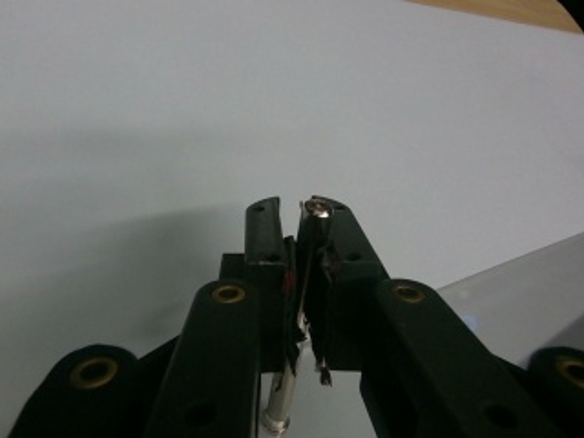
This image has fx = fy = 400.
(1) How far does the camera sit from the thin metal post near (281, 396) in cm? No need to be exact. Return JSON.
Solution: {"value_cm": 9}
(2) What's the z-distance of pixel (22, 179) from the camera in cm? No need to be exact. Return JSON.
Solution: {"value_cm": 11}
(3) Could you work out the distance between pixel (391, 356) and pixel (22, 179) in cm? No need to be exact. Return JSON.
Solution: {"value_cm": 11}
